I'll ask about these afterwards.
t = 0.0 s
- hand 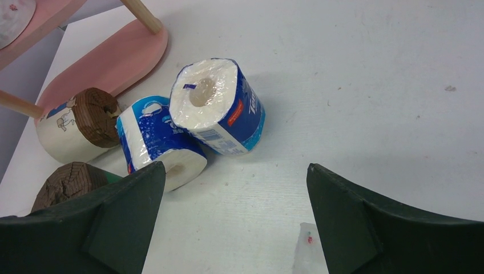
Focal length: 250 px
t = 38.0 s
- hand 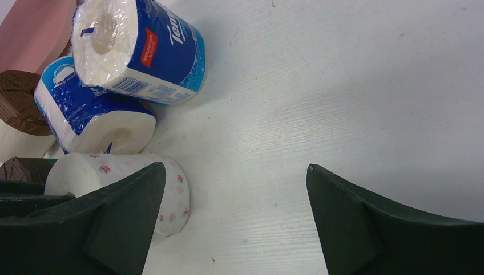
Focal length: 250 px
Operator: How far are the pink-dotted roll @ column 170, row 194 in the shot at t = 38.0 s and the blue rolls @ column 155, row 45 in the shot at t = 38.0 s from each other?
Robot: Going straight from the pink-dotted roll @ column 170, row 194 in the shot at t = 38.0 s to the blue rolls @ column 155, row 45 in the shot at t = 38.0 s covers 16.2 centimeters.
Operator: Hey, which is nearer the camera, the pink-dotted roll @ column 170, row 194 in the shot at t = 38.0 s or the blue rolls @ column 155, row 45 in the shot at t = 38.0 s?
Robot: Comparing how far the pink-dotted roll @ column 170, row 194 in the shot at t = 38.0 s and the blue rolls @ column 155, row 45 in the shot at t = 38.0 s are from the camera, the nearer is the blue rolls.
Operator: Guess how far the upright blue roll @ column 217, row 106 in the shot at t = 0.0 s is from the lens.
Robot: The camera depth at the upright blue roll @ column 217, row 106 in the shot at t = 0.0 s is 29.8 centimeters.
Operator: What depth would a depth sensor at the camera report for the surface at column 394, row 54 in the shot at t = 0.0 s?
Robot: The photo places the surface at column 394, row 54 in the shot at t = 0.0 s at a depth of 35.3 centimeters.
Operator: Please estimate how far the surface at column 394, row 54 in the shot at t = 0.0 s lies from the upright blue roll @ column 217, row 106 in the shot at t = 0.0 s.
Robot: The 3D distance between the surface at column 394, row 54 in the shot at t = 0.0 s and the upright blue roll @ column 217, row 106 in the shot at t = 0.0 s comes to 26.8 centimeters.
